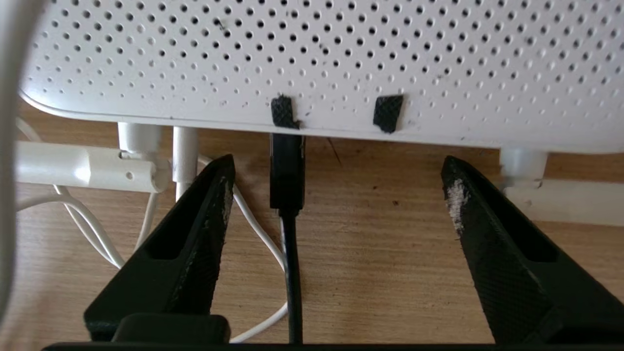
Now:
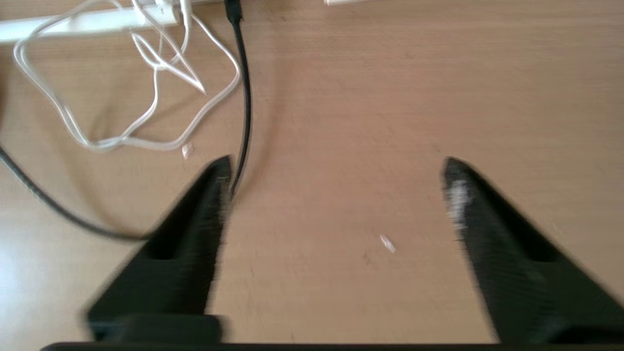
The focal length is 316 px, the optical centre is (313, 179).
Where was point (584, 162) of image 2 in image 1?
out of view
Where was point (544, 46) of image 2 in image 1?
out of view
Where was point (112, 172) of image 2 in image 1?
out of view
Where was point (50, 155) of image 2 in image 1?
out of view
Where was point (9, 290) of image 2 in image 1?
out of view
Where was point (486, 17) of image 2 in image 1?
out of view
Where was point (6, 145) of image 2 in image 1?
out of view
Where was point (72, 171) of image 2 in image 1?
out of view
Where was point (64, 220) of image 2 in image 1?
out of view
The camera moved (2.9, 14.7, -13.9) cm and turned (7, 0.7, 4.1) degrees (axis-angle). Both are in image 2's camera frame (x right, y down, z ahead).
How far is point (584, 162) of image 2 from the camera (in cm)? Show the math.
Match in image 1: out of view, so can't triangulate
Depth by eye ≈ 28.1 cm
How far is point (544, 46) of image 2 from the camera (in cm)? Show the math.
Match in image 1: out of view, so can't triangulate
Depth by eye ≈ 27.3 cm
